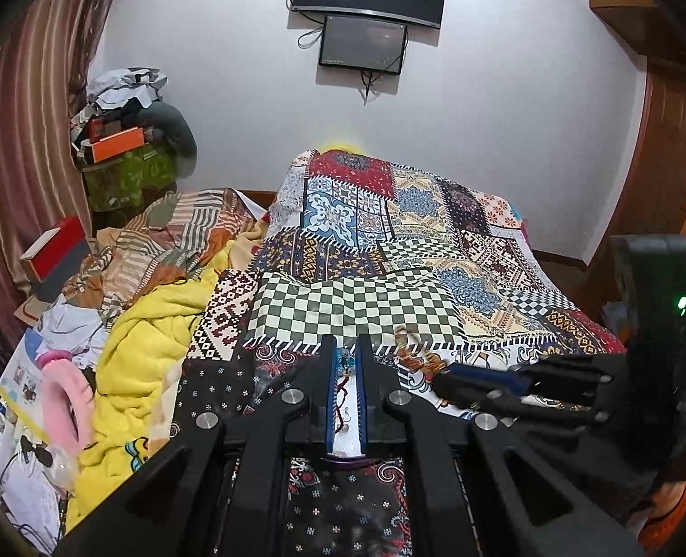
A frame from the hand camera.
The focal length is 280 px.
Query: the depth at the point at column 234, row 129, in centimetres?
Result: 128 cm
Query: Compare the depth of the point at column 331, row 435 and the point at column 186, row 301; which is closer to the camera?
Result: the point at column 331, row 435
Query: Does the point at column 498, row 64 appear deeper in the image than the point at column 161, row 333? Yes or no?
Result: yes
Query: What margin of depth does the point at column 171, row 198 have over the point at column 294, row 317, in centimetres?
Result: 58 cm
